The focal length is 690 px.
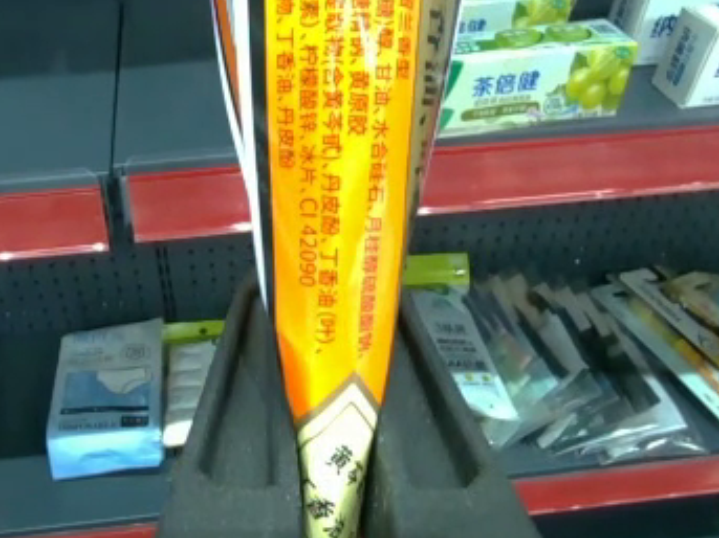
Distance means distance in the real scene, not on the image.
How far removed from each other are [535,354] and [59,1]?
1.992 feet

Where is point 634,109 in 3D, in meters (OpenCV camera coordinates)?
(0.174, -0.102, 0.489)

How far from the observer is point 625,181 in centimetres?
48.1

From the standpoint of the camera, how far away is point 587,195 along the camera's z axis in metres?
0.474

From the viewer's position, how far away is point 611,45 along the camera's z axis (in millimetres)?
448

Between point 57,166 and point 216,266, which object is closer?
point 57,166

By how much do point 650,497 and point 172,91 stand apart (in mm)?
651

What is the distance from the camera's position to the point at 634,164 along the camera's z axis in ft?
1.574

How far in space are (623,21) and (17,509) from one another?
69.4 centimetres

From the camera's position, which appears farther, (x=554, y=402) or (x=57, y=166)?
(x=554, y=402)

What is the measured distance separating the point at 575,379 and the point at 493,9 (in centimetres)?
43.7

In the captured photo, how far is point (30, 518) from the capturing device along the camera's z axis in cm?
65.3

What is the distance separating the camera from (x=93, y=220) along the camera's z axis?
1.328 ft

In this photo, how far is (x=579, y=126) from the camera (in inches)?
18.35

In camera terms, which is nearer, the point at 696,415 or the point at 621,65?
the point at 621,65

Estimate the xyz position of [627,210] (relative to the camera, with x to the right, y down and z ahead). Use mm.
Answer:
(327, -71, 930)

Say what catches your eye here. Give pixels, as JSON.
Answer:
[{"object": "long orange box", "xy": [336, 160]}]

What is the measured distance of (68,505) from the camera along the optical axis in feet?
2.190
